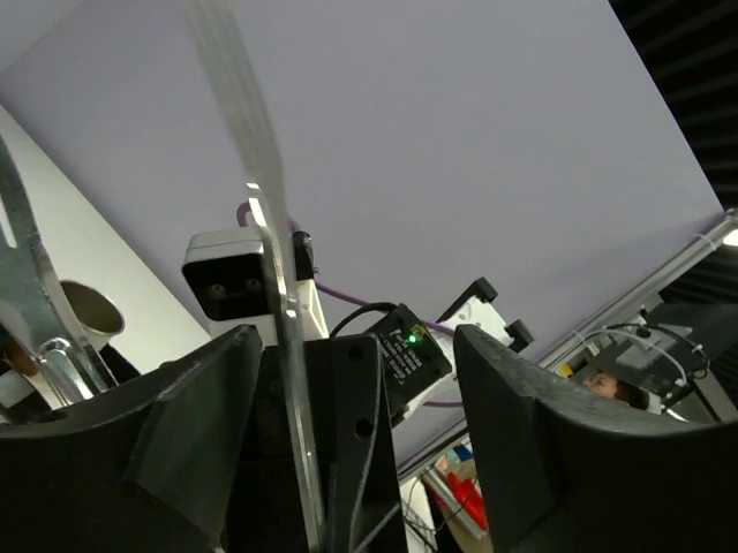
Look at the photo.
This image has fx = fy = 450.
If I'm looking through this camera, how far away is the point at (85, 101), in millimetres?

777 millimetres.

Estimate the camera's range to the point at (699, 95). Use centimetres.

237.8 centimetres.

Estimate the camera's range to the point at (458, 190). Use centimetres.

84.0 centimetres.

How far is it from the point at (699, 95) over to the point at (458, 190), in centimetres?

235.7 centimetres.

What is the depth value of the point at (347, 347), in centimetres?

20.4 centimetres.

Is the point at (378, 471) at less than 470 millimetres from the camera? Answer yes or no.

Yes.

